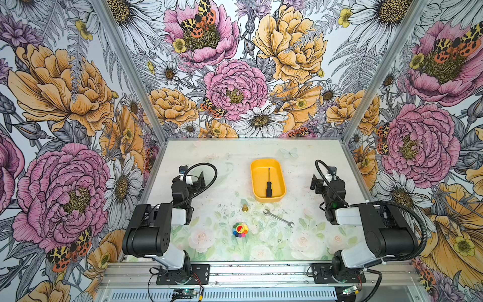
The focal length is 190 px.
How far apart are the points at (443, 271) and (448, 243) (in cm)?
10.8
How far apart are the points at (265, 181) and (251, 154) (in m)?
0.209
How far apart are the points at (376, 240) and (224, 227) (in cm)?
59.9
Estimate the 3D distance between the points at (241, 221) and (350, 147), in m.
0.864
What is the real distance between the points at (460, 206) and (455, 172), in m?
0.110
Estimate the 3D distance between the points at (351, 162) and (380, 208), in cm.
68.1
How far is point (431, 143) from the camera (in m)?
0.697
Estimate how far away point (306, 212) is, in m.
0.926
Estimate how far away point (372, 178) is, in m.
1.020
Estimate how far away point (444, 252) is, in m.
0.653
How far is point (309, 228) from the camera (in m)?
0.875
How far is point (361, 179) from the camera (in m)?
1.104
